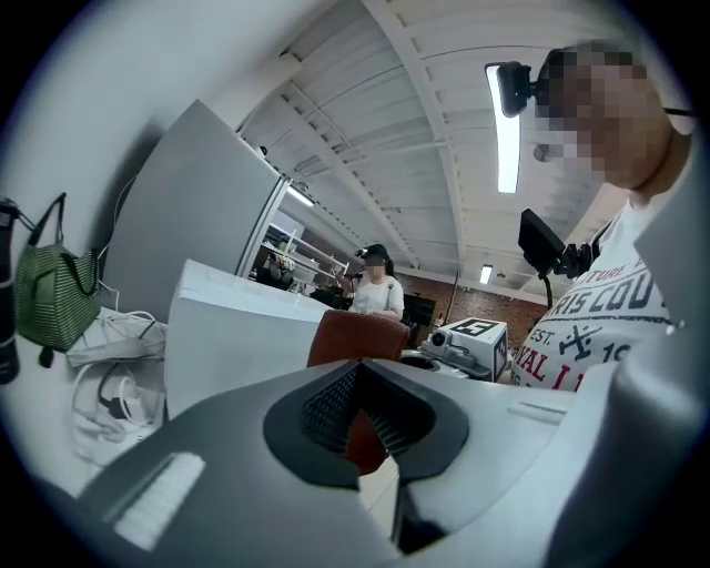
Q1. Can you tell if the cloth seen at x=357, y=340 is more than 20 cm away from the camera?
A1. no

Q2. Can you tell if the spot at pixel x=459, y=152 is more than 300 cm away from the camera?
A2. no

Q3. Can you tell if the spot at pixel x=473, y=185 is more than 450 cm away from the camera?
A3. no

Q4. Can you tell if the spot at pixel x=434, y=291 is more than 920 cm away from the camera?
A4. no

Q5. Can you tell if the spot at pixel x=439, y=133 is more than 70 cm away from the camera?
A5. yes

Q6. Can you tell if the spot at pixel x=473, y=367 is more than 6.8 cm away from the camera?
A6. yes

